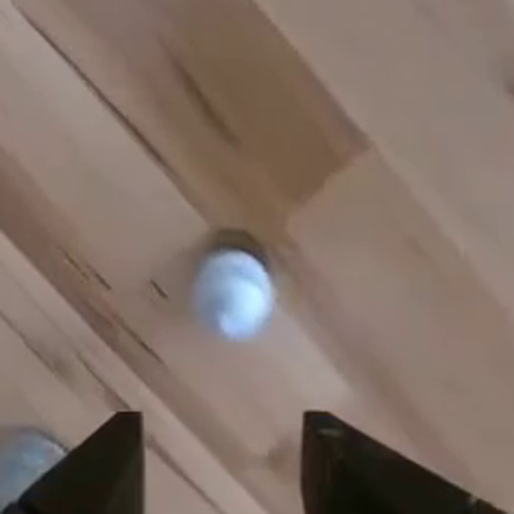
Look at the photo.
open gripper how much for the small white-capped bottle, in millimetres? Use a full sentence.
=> The real width of the small white-capped bottle is roughly 18 mm.
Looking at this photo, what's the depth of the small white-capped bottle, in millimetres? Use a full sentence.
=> From where the picture was taken, the small white-capped bottle is about 146 mm away.
